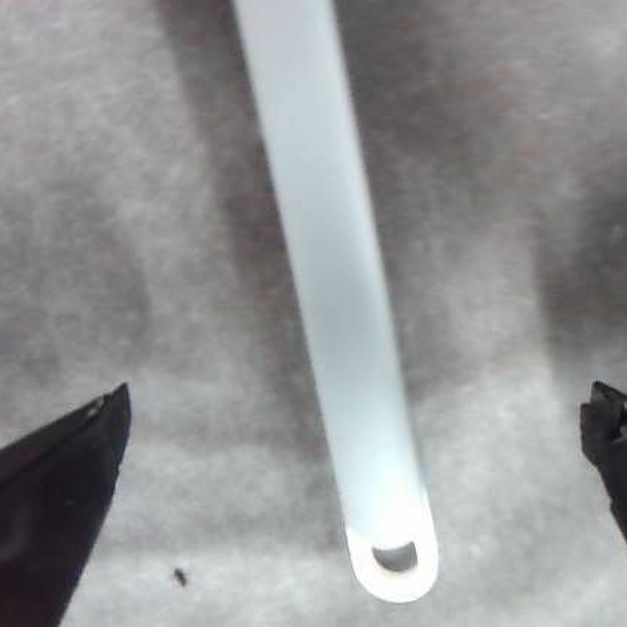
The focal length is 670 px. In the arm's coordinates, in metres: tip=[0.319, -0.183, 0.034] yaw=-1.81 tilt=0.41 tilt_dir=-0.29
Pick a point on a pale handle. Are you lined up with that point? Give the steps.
Pale handle: at (327, 256)
Where the gripper would land: (359, 398)
Error right in the picture ≈ -0.006 m
Error up in the picture ≈ 0.030 m
Picture right, in the arm's axes = (cos(yaw), sin(yaw)) = (cos(-1.81), sin(-1.81)) = (-0.237, -0.972)
Picture up, in the arm's axes = (-sin(yaw), cos(yaw)) = (0.972, -0.237)
Move = error right * picture right + error up * picture up = -0.006 * (-0.237, -0.972) + 0.030 * (0.972, -0.237) = (0.031, -0.001) m
Goal = tip + move = (0.319, -0.183) + (0.031, -0.001) = (0.350, -0.184) m
Length of the move = sqrt(0.031^2 + (-0.001)^2) = 0.031 m
Lined up (within 0.02 m)? 0.031 >= 0.02, so no
